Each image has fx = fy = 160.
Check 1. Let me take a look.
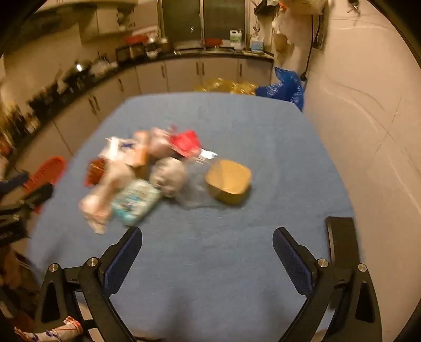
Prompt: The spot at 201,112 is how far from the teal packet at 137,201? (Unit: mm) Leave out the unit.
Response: 350

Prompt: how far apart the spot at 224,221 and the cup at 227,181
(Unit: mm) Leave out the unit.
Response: 64

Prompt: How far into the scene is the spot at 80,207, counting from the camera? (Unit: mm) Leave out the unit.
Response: 262

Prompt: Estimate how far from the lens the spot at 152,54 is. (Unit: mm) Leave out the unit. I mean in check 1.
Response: 1308

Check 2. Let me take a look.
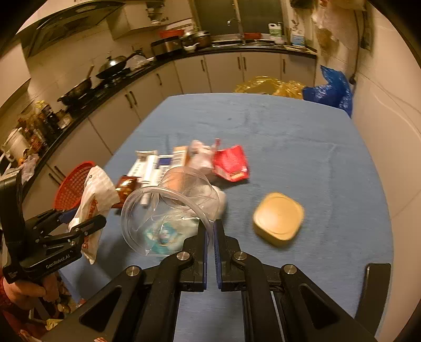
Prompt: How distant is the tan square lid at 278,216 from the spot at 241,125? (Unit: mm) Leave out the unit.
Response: 263

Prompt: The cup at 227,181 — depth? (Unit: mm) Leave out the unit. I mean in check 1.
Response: 261

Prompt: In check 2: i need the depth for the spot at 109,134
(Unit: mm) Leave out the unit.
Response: 963

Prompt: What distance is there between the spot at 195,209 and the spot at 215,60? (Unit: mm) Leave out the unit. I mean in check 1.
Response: 1581

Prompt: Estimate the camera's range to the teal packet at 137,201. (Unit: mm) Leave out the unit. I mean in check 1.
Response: 251

